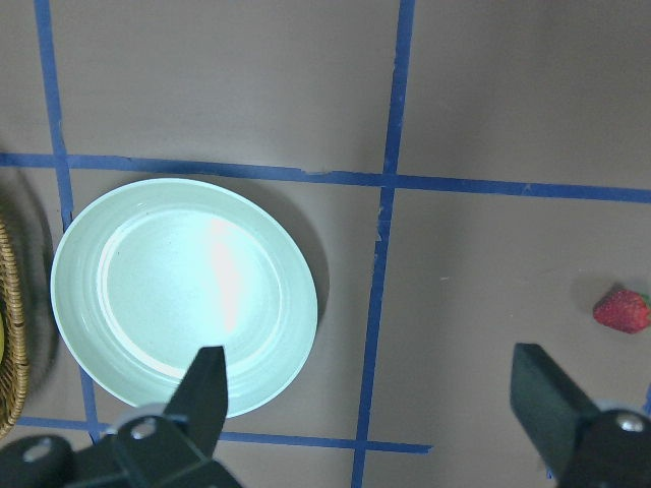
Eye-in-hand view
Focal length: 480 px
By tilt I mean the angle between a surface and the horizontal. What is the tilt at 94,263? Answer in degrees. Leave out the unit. 23
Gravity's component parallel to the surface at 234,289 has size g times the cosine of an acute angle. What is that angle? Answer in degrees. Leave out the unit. 89
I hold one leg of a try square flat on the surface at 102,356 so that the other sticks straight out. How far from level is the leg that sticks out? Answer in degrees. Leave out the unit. 53
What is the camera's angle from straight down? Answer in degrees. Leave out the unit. 19
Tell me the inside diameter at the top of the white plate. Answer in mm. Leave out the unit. 186
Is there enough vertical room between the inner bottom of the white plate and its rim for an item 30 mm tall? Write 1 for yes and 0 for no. 0
